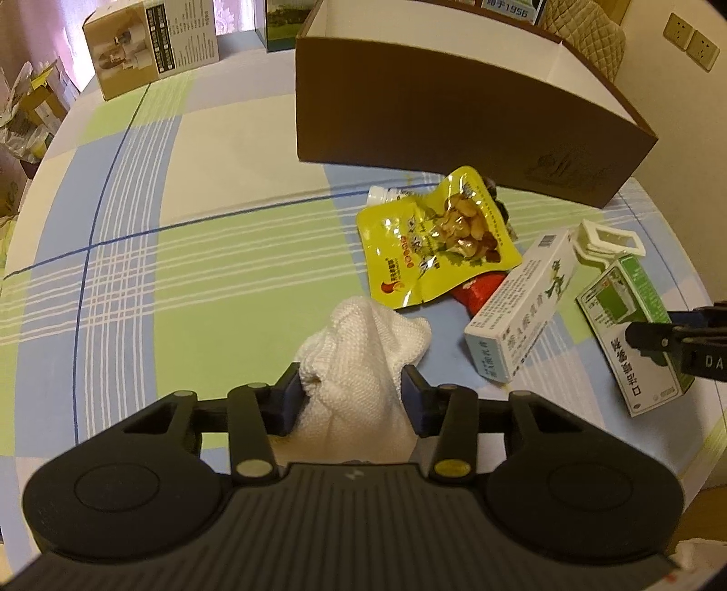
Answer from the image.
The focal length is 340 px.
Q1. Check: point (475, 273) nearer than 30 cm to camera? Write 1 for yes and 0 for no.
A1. 1

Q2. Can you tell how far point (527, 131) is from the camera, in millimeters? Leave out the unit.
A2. 233

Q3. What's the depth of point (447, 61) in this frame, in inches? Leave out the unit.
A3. 7.5

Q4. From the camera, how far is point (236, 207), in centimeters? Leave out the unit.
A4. 25.4

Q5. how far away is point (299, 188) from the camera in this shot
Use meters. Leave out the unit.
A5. 0.268

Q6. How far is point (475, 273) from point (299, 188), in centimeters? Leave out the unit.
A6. 15.5

